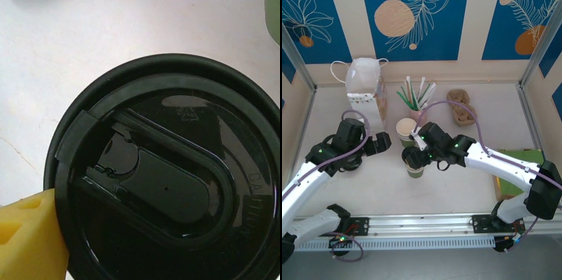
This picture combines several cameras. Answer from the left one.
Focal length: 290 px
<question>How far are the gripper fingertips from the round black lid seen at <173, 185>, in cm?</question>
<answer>1 cm</answer>
